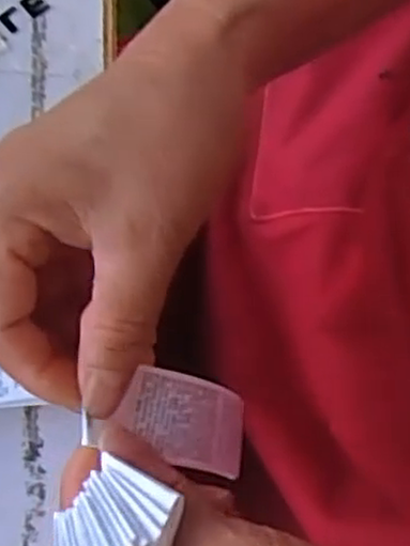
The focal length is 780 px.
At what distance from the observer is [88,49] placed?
384 millimetres

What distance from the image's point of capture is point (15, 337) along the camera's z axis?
24.0 centimetres

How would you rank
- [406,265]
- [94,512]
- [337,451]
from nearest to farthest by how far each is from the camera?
[94,512] → [406,265] → [337,451]

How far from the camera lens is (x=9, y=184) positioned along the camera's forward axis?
235 millimetres

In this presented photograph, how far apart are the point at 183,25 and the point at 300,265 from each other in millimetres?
162

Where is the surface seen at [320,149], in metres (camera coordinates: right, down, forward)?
(0.056, -0.060, 0.384)

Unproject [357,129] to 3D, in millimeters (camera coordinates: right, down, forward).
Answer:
(72, -68, 376)

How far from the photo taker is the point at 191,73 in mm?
240

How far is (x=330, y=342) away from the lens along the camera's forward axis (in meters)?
0.358

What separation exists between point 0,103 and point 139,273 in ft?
0.583

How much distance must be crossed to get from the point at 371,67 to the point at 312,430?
0.566ft

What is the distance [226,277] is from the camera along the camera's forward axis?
15.97 inches

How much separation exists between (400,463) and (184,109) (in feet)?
0.596

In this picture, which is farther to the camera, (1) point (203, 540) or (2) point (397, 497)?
(2) point (397, 497)

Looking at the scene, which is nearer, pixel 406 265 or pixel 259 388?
pixel 406 265

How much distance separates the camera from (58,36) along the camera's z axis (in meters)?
0.385

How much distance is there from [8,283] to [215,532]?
0.321 ft

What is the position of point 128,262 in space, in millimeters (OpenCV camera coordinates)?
(-23, -3, 237)

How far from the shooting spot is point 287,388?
373 millimetres

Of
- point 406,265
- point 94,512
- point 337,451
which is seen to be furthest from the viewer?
point 337,451

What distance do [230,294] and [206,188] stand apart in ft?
0.531

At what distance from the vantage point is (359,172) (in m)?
0.372

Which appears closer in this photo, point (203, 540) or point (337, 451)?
point (203, 540)
